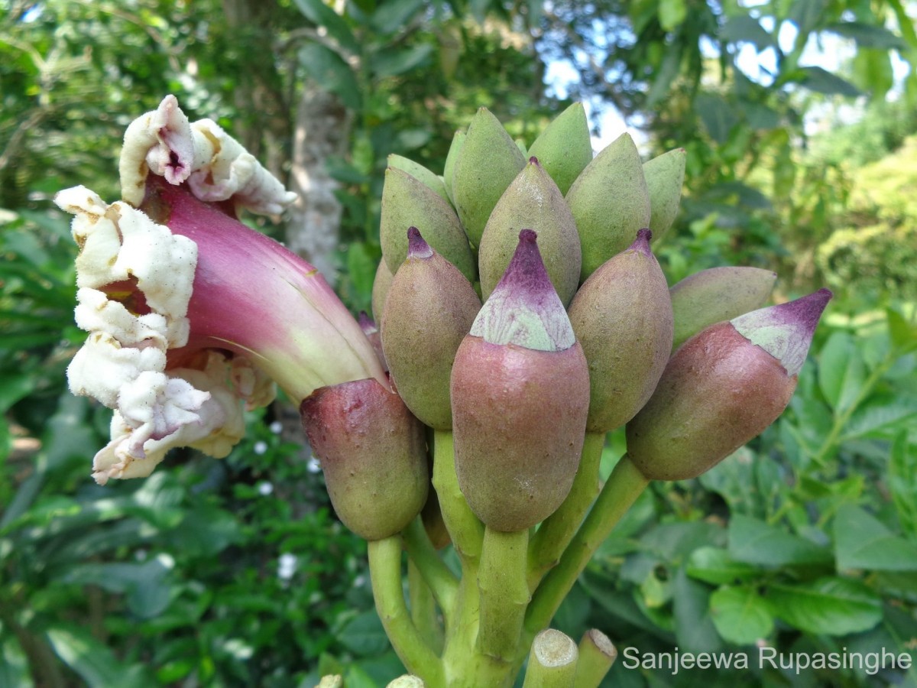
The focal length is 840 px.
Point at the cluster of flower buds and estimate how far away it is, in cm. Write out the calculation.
Position in the image: (568, 317)
Opposite edges: (384, 211), (762, 427)
Size in pixels = √((762 - 384)² + (427 - 211)²) = 435 px
True size ≈ 7.6 cm
Depth = focal length × true size / size in pixels = 840 × 7.6 / 435 = 14.7 cm
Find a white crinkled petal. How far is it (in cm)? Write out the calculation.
Position in the image: (180, 395)
Opposite edges: (92, 463), (232, 388)
Size in pixels = √((232 - 92)² + (463 - 388)²) = 159 px
True size ≈ 2.9 cm
Depth = focal length × true size / size in pixels = 840 × 2.9 / 159 = 15.3 cm
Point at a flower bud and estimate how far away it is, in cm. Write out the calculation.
Position in the image: (520, 400)
Opposite edges: (512, 529), (528, 232)
Size in pixels = √((528 - 512)² + (529 - 232)²) = 297 px
True size ≈ 4.7 cm
Depth = focal length × true size / size in pixels = 840 × 4.7 / 297 = 13.3 cm
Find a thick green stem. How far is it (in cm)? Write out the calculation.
Position in the image: (586, 542)
Opposite edges: (527, 636), (636, 467)
Size in pixels = √((636 - 527)² + (636 - 467)²) = 201 px
True size ≈ 3.9 cm
Depth = focal length × true size / size in pixels = 840 × 3.9 / 201 = 16.3 cm
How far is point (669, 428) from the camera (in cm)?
15.3
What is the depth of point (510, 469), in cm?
13.6
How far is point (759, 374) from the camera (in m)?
0.146
